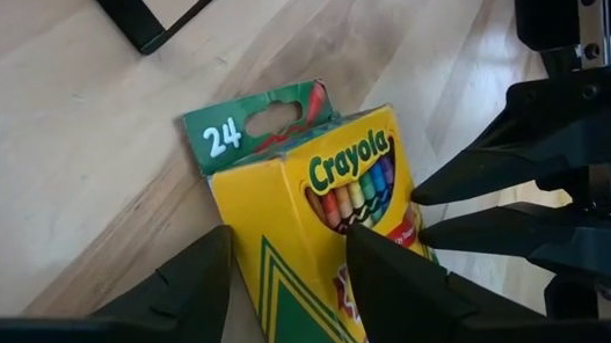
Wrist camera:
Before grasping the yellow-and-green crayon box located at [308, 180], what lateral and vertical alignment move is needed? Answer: right: 3 mm and up: 20 mm
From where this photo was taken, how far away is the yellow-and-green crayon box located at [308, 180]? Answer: 98 mm
